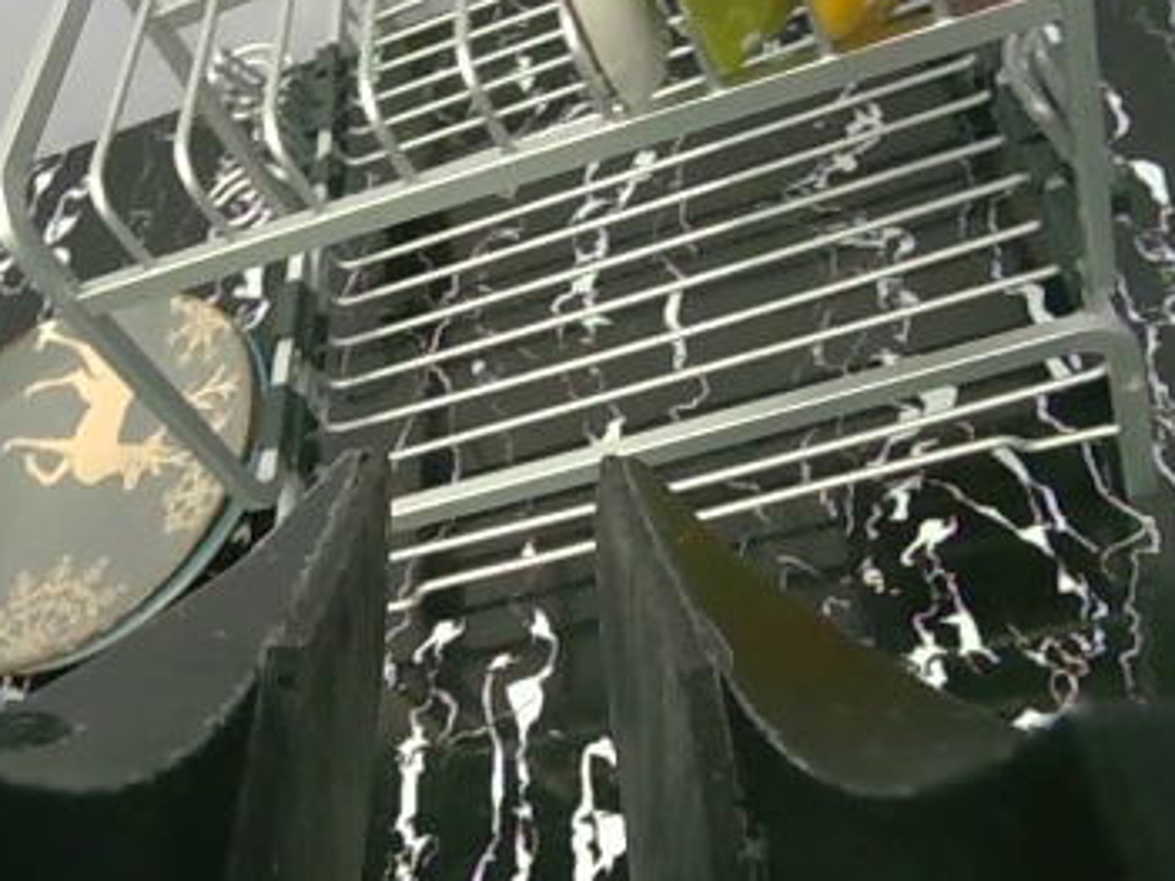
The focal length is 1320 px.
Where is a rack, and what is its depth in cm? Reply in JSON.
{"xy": [808, 276], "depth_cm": 55.7}
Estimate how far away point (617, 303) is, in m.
0.589
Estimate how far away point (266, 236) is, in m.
0.375
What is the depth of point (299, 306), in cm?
54.9
